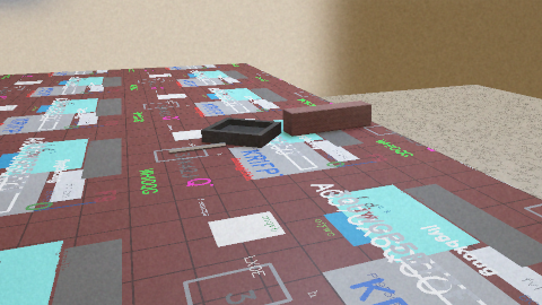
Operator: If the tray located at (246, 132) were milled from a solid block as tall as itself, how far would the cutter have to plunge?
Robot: ~0.8 cm.
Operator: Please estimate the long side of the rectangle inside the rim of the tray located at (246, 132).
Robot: ~6.4 cm.
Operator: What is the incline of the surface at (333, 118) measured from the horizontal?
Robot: ~90 degrees.
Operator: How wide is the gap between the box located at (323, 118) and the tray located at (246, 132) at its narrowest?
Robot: ~0.5 cm.
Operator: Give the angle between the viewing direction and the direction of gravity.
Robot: ~72 degrees.
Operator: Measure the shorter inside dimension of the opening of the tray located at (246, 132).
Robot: ~5.2 cm.
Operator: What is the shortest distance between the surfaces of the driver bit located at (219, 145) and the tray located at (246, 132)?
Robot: ~0.5 cm.
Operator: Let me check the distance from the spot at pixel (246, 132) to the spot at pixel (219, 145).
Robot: ~3.4 cm.
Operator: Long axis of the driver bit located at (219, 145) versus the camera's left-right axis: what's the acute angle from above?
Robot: ~20 degrees.
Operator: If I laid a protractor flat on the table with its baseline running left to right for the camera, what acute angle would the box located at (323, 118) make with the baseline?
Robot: ~22 degrees.
